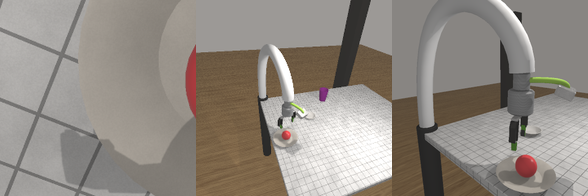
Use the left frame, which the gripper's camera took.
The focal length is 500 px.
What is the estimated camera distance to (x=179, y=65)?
22.3cm

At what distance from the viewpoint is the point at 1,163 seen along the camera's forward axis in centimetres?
25.9

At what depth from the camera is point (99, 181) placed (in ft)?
0.843

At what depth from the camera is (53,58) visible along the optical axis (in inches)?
9.15

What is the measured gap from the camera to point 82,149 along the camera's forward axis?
0.250 meters
